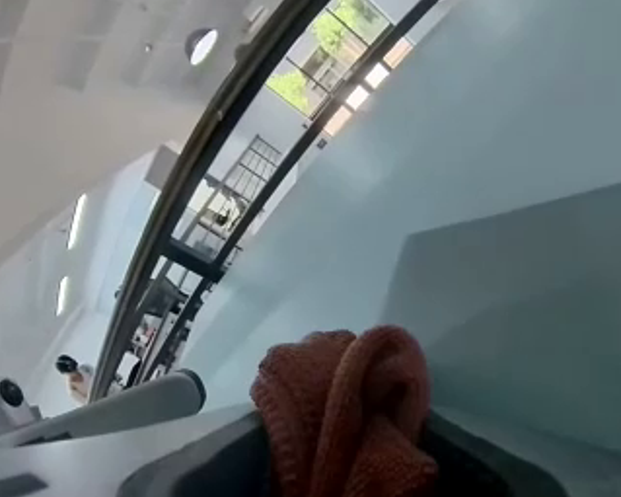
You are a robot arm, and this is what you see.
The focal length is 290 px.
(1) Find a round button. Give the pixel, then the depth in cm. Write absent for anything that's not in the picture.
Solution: absent
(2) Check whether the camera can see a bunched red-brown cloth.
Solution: yes
